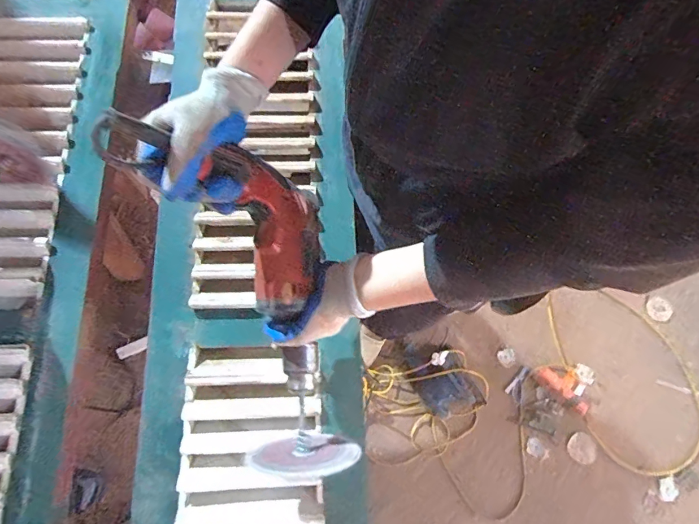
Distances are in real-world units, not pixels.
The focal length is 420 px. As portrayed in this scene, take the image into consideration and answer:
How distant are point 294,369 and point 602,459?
120.8cm

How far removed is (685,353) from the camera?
4.603 feet

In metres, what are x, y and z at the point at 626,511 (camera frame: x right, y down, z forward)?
(0.791, 0.715, 1.237)

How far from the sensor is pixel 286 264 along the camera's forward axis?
0.438 meters

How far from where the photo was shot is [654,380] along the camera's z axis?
1.359 meters

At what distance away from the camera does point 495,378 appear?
130.7cm

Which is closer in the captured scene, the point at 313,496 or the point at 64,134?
the point at 313,496

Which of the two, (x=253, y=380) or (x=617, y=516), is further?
(x=617, y=516)

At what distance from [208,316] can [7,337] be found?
0.852 ft

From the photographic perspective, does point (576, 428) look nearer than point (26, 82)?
No

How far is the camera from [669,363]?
4.540ft

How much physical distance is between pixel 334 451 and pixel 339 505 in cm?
10.1

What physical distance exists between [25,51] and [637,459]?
177.2 centimetres

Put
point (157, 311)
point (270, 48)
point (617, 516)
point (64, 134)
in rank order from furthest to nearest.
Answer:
point (617, 516)
point (64, 134)
point (157, 311)
point (270, 48)

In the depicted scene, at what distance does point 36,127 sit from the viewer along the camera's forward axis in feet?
2.000

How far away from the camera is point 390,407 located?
125.2 cm

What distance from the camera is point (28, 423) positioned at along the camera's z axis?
51.6 centimetres

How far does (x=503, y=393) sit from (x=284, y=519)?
0.959 meters

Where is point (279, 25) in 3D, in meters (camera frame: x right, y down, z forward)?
(-0.063, -0.211, 0.375)

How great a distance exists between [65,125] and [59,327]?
12.20 inches

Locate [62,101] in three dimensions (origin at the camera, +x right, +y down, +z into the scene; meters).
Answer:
(-0.444, -0.248, 0.641)

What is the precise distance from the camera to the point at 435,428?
1240 mm

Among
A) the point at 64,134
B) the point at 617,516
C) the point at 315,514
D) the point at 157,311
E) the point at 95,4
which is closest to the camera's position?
the point at 315,514
